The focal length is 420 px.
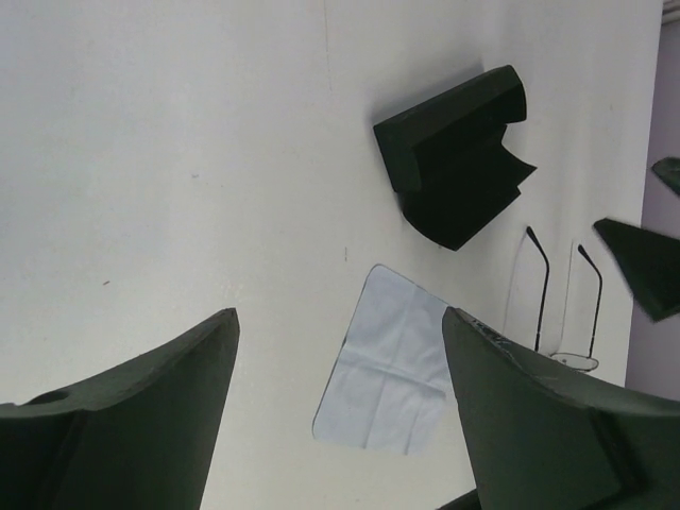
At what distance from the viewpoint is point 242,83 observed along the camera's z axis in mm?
237

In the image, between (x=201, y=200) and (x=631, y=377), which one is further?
(x=631, y=377)

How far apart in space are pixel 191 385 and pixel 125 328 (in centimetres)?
12.8

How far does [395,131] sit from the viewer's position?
0.285 meters

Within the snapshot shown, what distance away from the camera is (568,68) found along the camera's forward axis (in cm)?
48.9

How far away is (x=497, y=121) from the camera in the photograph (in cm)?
35.7

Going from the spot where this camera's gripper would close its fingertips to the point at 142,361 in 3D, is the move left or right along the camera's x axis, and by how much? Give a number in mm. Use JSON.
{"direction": "left", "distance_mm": 44}

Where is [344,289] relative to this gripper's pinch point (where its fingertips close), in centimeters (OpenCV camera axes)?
(0.3, 0.5, 14.7)

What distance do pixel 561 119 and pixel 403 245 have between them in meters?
0.303

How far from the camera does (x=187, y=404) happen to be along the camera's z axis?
10.0 centimetres

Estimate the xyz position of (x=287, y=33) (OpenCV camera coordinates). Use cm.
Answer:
(-3.5, -13.8, 25.3)

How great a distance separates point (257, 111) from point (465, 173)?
0.620 feet

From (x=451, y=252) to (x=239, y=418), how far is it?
22.4 centimetres

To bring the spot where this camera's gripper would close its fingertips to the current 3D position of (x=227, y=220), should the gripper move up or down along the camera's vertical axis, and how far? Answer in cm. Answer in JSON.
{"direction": "up", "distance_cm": 3.9}

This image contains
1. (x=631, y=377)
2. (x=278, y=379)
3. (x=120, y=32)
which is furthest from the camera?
(x=631, y=377)

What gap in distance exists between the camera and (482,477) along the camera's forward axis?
10.6 centimetres

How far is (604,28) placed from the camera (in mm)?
543

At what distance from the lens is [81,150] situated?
19.0 centimetres

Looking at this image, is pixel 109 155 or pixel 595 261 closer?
pixel 109 155

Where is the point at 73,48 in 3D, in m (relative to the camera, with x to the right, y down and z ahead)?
(-0.122, -0.095, 0.185)

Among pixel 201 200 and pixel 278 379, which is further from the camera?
pixel 278 379

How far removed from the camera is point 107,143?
0.644ft

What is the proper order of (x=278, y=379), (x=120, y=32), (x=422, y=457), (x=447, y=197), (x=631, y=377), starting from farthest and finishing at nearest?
1. (x=631, y=377)
2. (x=422, y=457)
3. (x=447, y=197)
4. (x=278, y=379)
5. (x=120, y=32)

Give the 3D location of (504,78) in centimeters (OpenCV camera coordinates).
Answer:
(13.5, -15.2, 34.7)

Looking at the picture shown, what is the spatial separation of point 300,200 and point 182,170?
7.6cm

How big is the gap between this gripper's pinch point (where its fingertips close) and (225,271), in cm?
11.2

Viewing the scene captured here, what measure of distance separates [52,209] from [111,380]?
0.459 ft
